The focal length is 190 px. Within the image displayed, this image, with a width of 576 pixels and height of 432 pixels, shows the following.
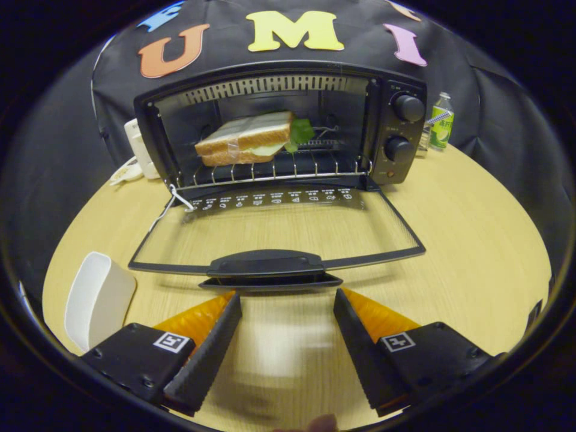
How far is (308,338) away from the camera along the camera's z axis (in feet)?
0.368

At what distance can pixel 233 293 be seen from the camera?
0.443 feet

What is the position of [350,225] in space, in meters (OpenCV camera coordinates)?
(0.065, 0.012, 0.193)

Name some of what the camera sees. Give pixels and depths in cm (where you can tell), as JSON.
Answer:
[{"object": "wire rack", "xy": [271, 171]}, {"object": "sandwich", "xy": [245, 139], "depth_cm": 18.2}, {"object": "door handle", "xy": [266, 264]}, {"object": "toaster oven", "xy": [380, 90], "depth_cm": 14.1}, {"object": "white dish", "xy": [98, 299]}, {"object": "wooden table", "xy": [470, 240]}]

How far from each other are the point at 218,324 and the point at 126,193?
363 millimetres

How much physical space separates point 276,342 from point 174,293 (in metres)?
0.103

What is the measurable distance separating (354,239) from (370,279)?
1.96 inches

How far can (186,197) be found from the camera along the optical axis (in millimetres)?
227

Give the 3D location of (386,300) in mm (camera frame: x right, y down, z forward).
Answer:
(82, 79, 130)

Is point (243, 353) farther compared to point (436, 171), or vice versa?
point (436, 171)

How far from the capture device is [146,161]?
276 millimetres

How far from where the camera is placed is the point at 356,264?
0.127m

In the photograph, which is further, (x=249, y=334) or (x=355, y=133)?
(x=355, y=133)

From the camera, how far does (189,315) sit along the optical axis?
0.095 metres

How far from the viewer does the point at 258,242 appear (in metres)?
0.183

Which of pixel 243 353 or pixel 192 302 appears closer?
pixel 243 353

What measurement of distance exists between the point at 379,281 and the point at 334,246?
5.7 cm

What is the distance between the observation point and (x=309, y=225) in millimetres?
197
